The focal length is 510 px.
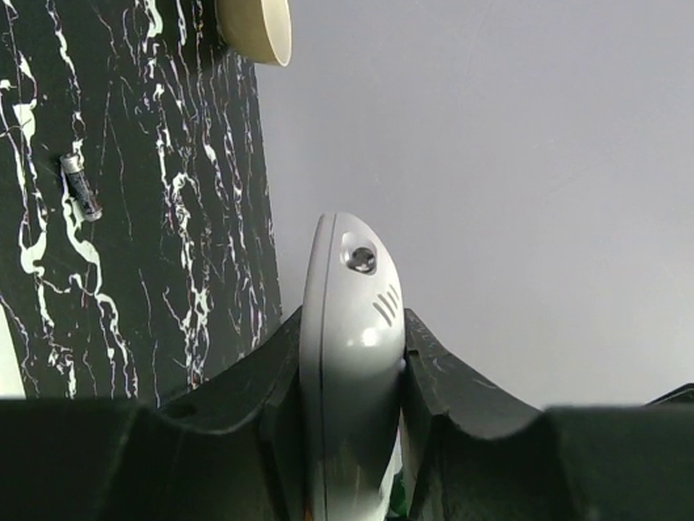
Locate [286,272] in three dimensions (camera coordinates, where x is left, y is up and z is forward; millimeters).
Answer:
(91, -18, 776)

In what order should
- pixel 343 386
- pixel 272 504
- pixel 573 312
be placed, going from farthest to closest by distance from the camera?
pixel 573 312
pixel 343 386
pixel 272 504

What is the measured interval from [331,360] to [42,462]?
0.207 feet

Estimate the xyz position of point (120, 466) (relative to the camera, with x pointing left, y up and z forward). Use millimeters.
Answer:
(15, -14, 35)

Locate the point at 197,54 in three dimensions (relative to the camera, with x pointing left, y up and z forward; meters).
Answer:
(0.148, 0.204, 0.503)

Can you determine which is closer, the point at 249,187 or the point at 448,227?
the point at 249,187

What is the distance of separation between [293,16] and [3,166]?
54.8 centimetres

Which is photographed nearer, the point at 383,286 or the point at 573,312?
the point at 383,286

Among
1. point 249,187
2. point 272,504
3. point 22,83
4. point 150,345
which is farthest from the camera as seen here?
point 249,187

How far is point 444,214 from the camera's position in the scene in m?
0.745

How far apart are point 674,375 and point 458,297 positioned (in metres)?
0.342

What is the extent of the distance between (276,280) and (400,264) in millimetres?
187

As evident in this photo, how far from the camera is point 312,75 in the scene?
0.730 meters

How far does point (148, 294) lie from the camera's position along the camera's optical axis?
0.398 m

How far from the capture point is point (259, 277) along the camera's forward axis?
652 millimetres

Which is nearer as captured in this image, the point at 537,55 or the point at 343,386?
the point at 343,386

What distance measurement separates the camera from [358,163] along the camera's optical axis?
74.7cm

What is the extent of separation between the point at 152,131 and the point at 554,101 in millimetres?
534

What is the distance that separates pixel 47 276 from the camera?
29.6cm

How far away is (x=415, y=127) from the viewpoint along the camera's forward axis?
28.56 inches

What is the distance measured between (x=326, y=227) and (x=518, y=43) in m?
0.683

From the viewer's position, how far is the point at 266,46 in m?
0.544

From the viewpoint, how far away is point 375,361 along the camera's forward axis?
3.79 inches
